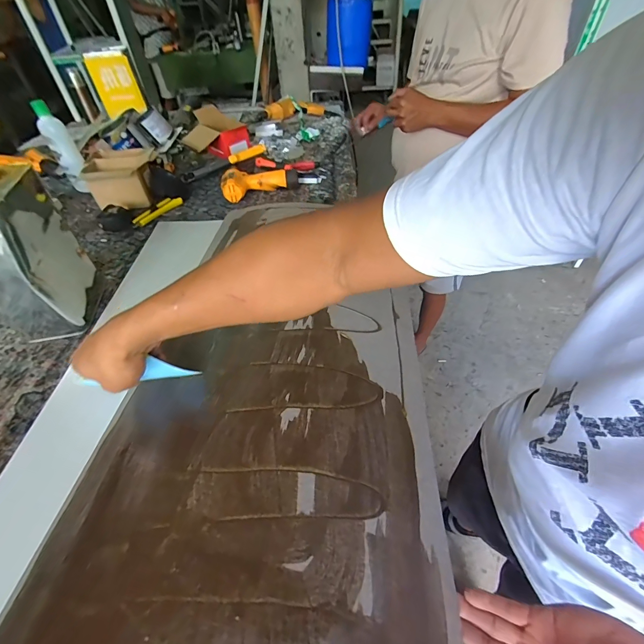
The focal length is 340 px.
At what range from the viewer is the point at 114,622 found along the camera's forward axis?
0.915ft

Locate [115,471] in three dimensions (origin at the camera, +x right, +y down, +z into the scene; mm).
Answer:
(-240, 174, 393)

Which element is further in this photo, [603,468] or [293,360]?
[293,360]

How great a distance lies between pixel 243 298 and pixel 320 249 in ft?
0.278

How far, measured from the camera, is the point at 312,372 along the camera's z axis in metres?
0.456

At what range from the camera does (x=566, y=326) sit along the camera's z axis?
5.466 feet

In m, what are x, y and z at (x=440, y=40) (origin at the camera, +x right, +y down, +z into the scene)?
(0.289, -0.682, 0.824)

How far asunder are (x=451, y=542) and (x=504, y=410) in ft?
2.544

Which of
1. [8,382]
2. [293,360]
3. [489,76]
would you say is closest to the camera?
[293,360]

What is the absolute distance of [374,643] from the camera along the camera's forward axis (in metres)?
0.276

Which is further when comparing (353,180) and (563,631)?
(353,180)

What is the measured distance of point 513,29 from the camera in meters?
0.703

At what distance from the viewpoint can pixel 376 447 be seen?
397 mm

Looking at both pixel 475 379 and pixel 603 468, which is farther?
pixel 475 379

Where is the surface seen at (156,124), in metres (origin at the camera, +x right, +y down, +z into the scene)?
(-0.525, -0.625, 1.085)

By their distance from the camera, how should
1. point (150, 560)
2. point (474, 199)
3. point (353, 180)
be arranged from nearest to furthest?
point (474, 199) → point (150, 560) → point (353, 180)

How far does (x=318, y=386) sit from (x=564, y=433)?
0.267 m

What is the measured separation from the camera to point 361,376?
466 mm

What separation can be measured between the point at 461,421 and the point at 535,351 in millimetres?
600

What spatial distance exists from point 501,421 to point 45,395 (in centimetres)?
72.1

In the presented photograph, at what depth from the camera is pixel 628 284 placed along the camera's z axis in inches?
7.73

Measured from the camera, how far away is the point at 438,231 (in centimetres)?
22.8

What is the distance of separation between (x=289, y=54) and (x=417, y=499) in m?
2.413
